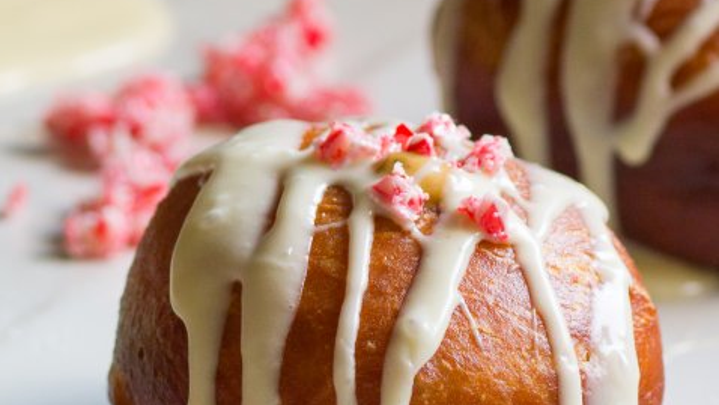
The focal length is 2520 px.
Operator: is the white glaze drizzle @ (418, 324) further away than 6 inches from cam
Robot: Yep.
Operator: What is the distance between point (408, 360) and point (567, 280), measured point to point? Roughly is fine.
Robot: About 1 inch.
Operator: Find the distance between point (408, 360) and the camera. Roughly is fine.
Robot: About 14 inches.
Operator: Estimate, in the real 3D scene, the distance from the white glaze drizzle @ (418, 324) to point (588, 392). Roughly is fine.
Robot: About 1 inch.
